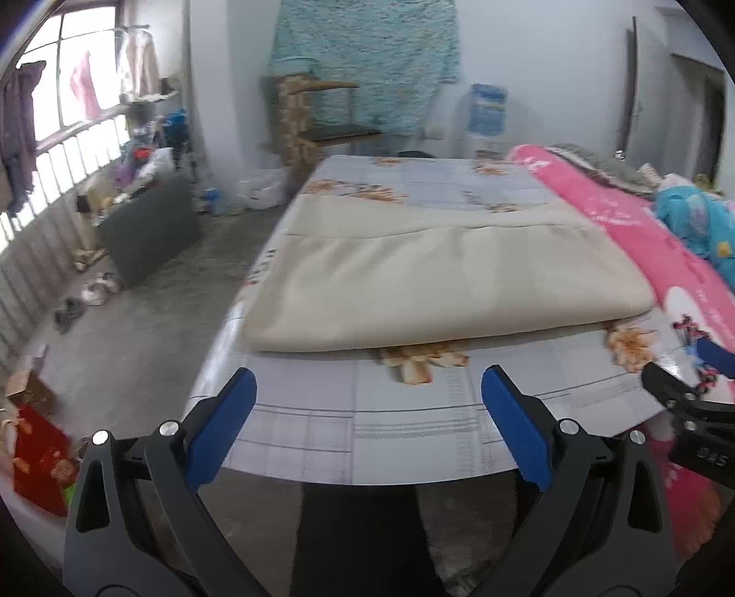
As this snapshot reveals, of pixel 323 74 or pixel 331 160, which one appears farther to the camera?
pixel 323 74

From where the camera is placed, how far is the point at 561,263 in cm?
28.3

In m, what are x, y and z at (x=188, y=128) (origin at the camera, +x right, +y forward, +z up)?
(-1.232, 1.384, 1.121)

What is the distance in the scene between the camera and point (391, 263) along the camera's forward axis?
0.291 metres

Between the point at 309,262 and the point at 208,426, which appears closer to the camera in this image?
the point at 208,426

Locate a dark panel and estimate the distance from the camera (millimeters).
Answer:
(146, 229), 1036 millimeters

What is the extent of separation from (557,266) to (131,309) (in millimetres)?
1497

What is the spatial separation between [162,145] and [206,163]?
1.192 feet

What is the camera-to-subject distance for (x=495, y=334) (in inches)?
9.58

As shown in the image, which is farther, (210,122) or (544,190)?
(210,122)

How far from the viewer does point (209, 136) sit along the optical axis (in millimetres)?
1359

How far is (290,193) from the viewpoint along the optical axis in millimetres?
1674

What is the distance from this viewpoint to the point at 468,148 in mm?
1773

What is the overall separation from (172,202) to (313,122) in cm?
117.2

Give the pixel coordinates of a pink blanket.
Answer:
(644, 238)

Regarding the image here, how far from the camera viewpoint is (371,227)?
0.335 m

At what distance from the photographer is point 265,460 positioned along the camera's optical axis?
0.575 ft

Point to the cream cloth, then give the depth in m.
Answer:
(440,284), 0.259 m

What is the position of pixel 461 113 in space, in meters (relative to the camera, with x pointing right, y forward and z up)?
(0.677, 1.686, 1.318)

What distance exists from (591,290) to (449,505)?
56.4 centimetres

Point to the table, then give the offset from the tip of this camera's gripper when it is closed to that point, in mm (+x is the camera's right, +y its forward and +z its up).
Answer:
(348, 426), offset (-16, 69, -67)
